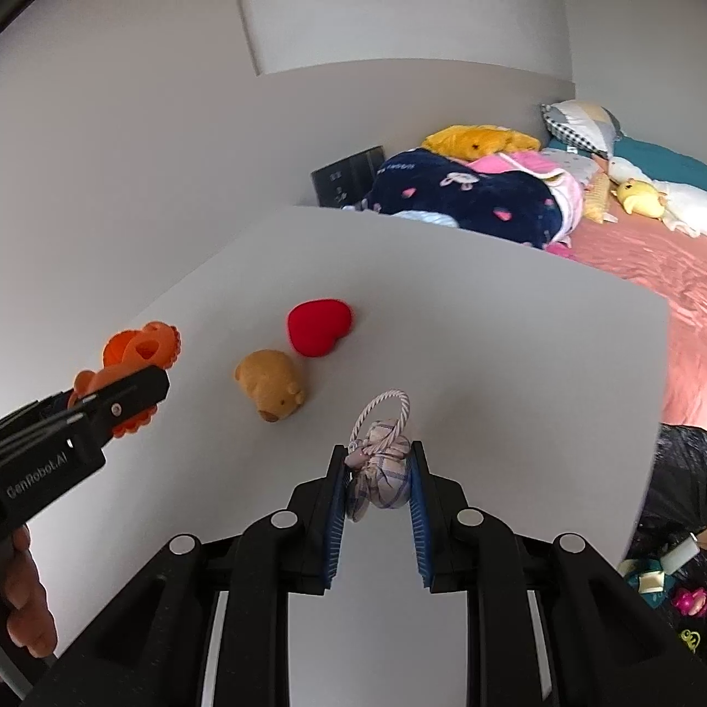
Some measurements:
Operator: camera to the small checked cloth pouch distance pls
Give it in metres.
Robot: 0.112 m or so.
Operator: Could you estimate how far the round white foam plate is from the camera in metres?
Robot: I can't answer that: there isn't a round white foam plate in the photo.
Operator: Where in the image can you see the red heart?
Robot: (318, 326)
